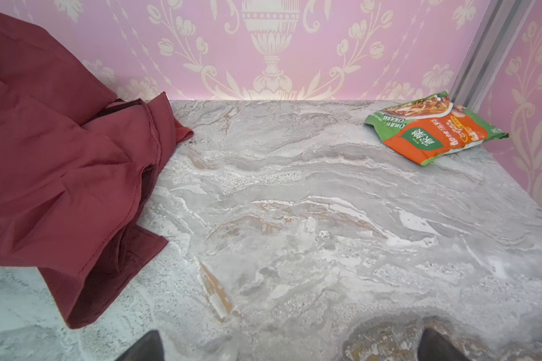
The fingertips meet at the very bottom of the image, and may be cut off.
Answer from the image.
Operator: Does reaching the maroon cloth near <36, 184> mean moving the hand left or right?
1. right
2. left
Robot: 2
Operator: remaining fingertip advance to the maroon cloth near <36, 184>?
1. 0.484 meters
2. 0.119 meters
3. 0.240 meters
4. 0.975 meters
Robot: 2
